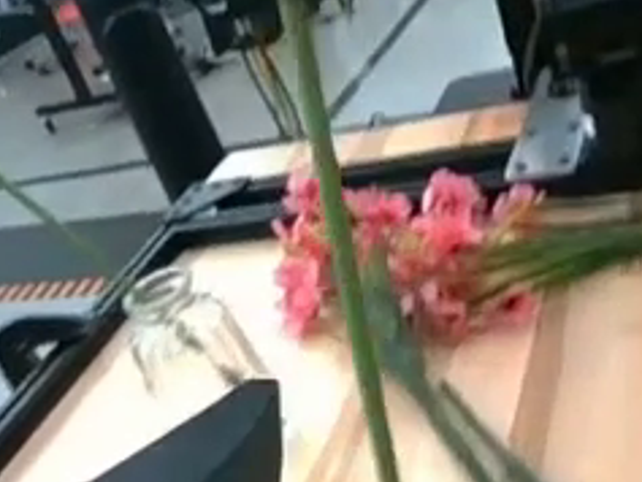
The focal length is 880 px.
I'd like the distance from the camera to the surface at [448, 101]. I need it in metres. Answer in JSON. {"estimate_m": 3.1}
Check the photo: how much farther is the surface at [423, 4] than the surface at [388, 331]? I need it in metres. Answer in JSON. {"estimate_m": 3.7}
Let me check the distance from the surface at [196, 177] to the surface at [423, 4]. I need it in metres. Answer in JSON. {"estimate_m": 2.9}
What's the camera's distance to the surface at [583, 39]? I need it in metres. Answer in JSON. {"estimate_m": 0.5}
